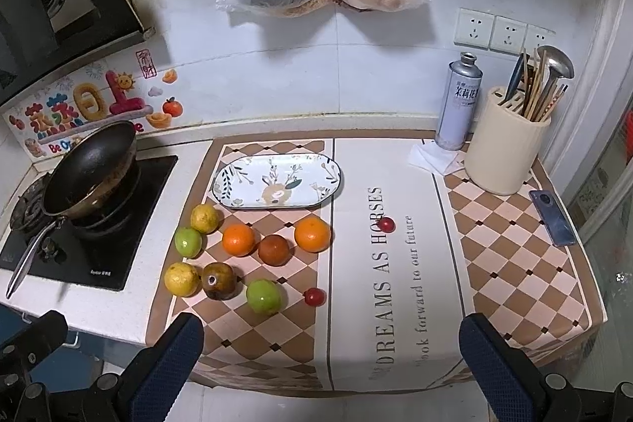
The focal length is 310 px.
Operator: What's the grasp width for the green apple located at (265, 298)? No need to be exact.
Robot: 6 cm or so.
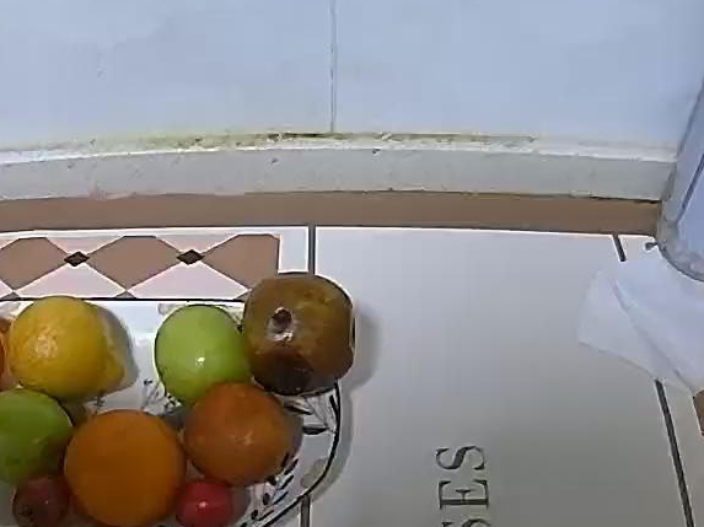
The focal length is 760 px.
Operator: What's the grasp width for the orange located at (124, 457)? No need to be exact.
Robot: 6 cm or so.
